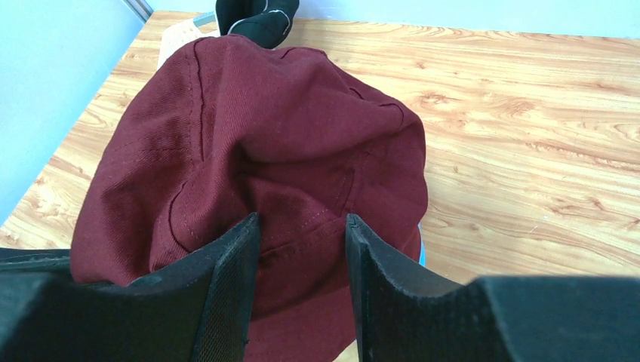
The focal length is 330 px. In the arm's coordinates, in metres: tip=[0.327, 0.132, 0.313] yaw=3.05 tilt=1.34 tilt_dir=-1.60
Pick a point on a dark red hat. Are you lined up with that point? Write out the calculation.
Dark red hat: at (256, 132)
Going straight down, the gripper lands at: (303, 221)
Error right in the image ≈ -0.008 m
Error up in the image ≈ 0.025 m
Image right, in the arm's axes = (cos(yaw), sin(yaw)) = (cos(3.05), sin(3.05)) = (-0.996, 0.091)
Image up, in the arm's axes = (-sin(yaw), cos(yaw)) = (-0.091, -0.996)
Move = error right * image right + error up * image up = -0.008 * (-0.996, 0.091) + 0.025 * (-0.091, -0.996) = (0.006, -0.026) m
Target = tip + move = (0.327, 0.132) + (0.006, -0.026) = (0.333, 0.106) m
Length of the move = sqrt(0.006^2 + (-0.026)^2) = 0.027 m
Lined up (within 0.02 m)? 0.027 >= 0.02, so no
